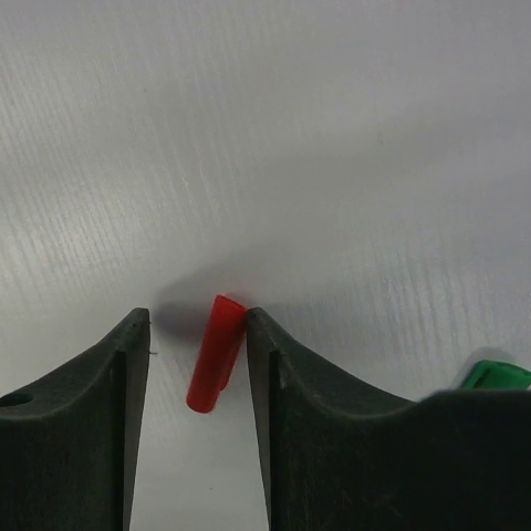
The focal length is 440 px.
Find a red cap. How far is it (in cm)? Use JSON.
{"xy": [224, 334], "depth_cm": 14.7}
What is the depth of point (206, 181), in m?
0.142
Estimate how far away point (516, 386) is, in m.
0.137
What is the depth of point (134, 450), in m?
0.111
